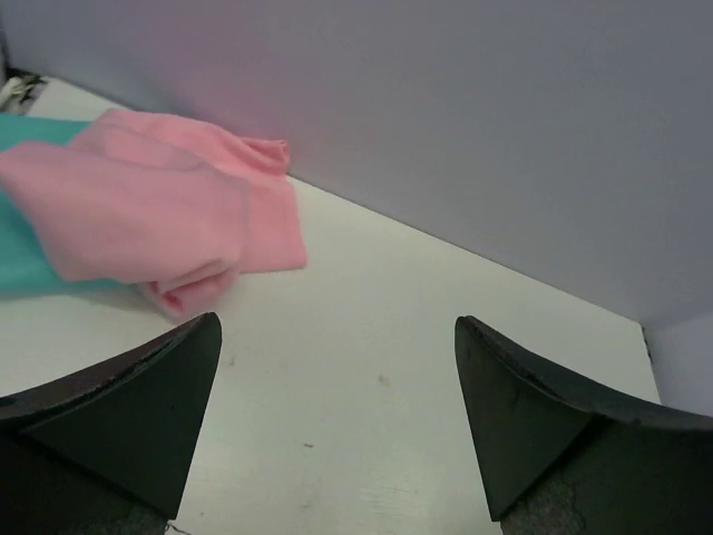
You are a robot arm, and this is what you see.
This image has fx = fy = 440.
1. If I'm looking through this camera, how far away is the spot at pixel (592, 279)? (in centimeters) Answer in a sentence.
It's about 78.8 centimeters away.
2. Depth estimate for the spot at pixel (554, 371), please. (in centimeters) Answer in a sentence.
It's 9.5 centimeters away.
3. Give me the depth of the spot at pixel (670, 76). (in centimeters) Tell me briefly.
Maybe 42.5 centimeters.
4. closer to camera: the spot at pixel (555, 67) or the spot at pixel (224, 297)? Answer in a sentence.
The spot at pixel (555, 67) is closest.
